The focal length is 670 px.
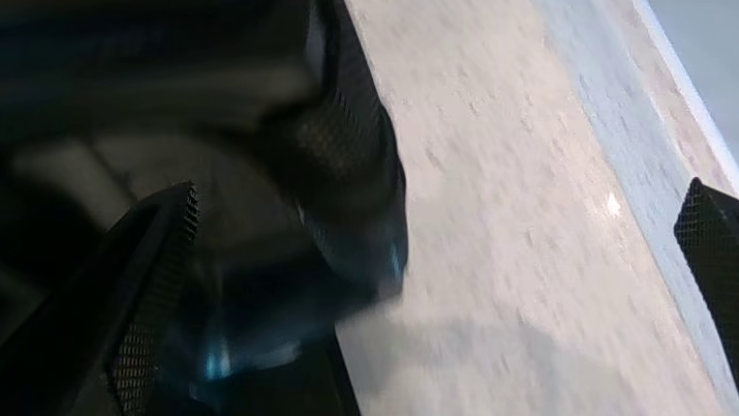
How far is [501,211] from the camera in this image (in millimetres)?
253

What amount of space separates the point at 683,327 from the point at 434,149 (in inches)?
4.45

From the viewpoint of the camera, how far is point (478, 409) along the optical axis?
22.3 centimetres

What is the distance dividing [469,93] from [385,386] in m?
0.12

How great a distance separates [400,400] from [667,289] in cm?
10.7

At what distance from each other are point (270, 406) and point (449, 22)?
171 mm

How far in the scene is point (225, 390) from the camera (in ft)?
0.70

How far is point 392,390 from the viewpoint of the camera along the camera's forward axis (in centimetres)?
22.4

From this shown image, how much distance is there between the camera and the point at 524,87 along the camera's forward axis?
273 millimetres

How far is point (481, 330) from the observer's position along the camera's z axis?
0.23 meters

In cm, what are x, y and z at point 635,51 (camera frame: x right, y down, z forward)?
(9.5, -5.6, 23.8)

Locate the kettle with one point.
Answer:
[65,12]

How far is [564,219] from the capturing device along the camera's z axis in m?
0.25

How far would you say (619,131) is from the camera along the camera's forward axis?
0.25 meters

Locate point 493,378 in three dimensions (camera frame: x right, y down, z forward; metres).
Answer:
(0.043, 0.059, 0.228)
